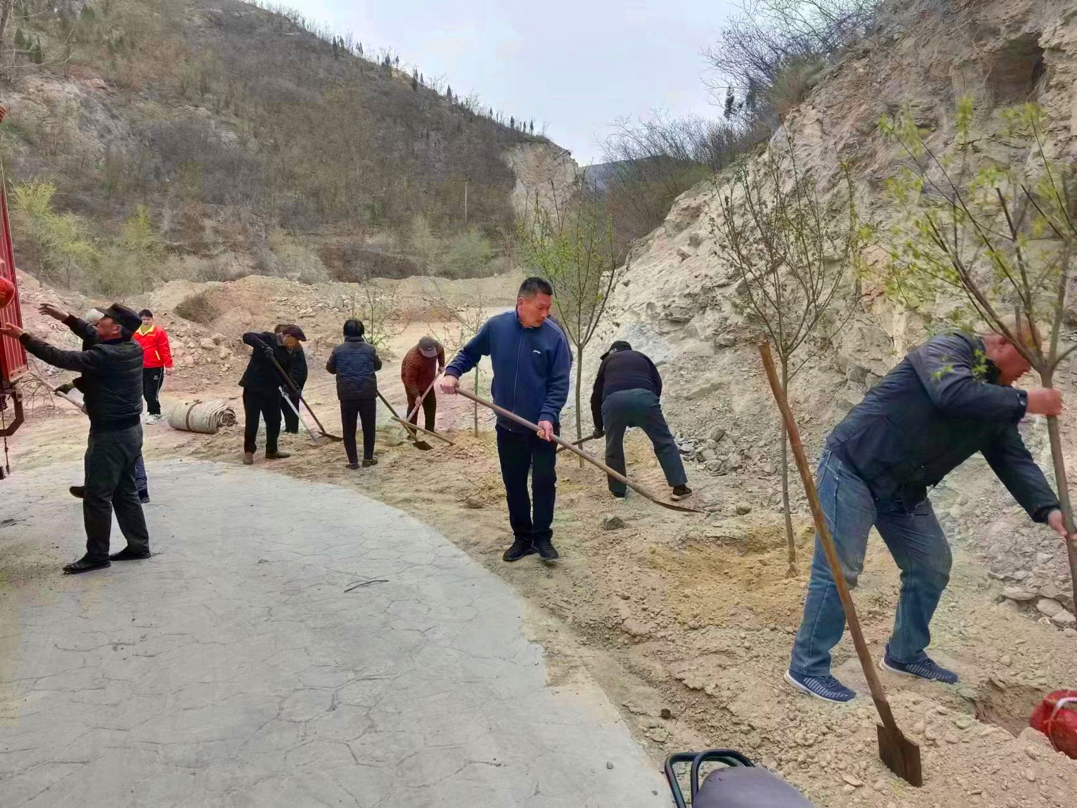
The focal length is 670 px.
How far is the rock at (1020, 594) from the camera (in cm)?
379.9
